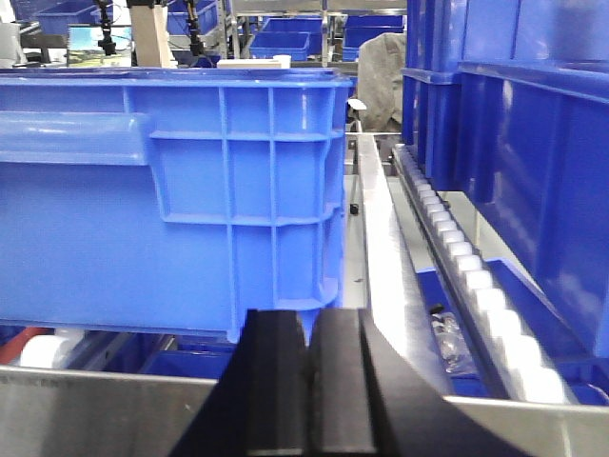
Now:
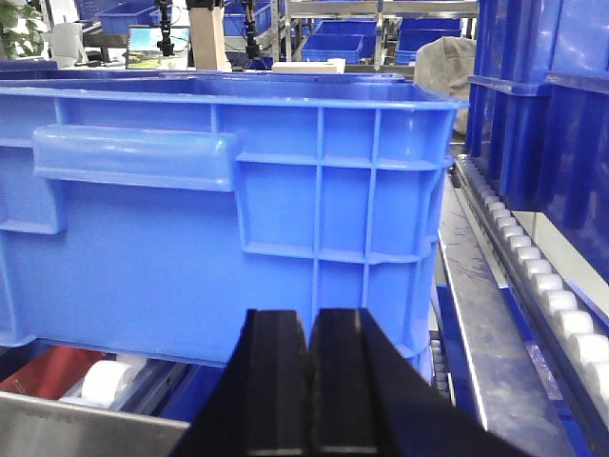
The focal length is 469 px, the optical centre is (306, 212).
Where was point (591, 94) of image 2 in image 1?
[490, 79]
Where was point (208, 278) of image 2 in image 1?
[134, 248]
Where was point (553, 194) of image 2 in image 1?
[468, 173]
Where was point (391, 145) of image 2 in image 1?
[287, 120]
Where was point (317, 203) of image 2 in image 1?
[226, 173]
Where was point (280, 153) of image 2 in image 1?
[190, 130]
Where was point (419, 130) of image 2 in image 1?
[310, 106]
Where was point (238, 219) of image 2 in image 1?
[156, 191]
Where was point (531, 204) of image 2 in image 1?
[452, 183]
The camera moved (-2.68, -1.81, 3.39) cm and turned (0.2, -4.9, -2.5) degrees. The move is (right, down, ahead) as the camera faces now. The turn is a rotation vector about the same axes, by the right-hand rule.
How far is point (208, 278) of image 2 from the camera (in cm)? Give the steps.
Match in image 1: (134, 248)
Lens distortion: small
Corrected for the turn = (134, 248) rotated by (-0.2, 4.9, 2.5) degrees = (177, 242)
Disparity in y = 242 − 278 = -36 px
Pixels from centre = 242 − 212 = 30 px
Depth = (focal length × move down − pixels from centre × move ahead) / disparity = (469 × (-1.81) − 30 × 3.39) / (-36) = (-848.89 − 101.7) / (-36) = -950.59 / (-36) = 26.4 cm
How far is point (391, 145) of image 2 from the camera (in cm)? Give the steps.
Match in image 1: (287, 120)
Lens distortion: small
Corrected for the turn = (287, 120) rotated by (-0.2, 4.9, 2.5) degrees = (331, 122)
Disparity in x = 331 − 391 = -60 px
Pixels from centre = 331 − 306 = 25 px
Depth = (focal length × move right − pixels from centre × move ahead) / disparity = (469 × (-2.68) − 25 × 3.39) / (-60) = (-1256.92 − 84.75) / (-60) = -1341.67 / (-60) = 22.4 cm
